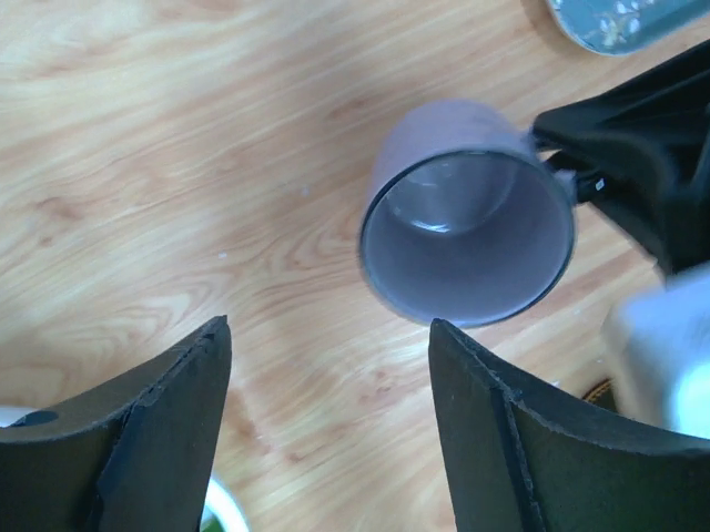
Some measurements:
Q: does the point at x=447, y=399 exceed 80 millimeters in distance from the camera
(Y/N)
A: Y.
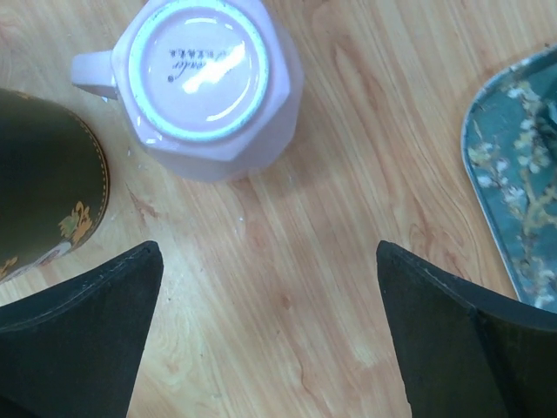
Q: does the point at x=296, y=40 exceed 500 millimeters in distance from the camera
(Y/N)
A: N.
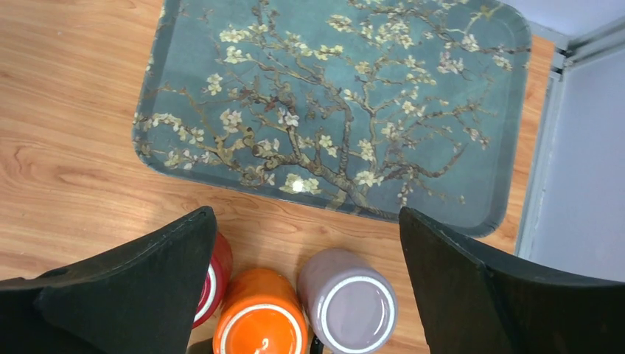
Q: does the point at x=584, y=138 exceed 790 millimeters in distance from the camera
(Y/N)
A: N.
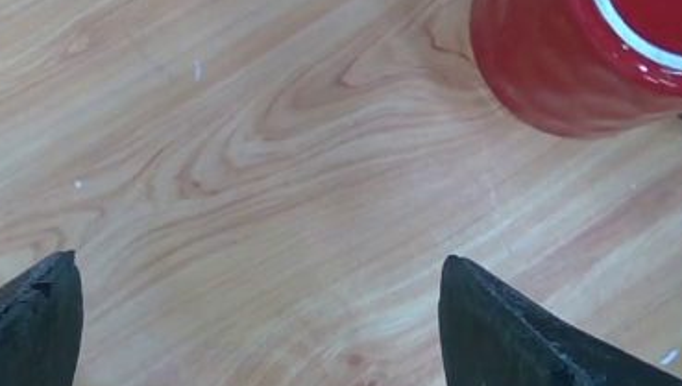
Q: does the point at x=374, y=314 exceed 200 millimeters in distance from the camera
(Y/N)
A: Y.
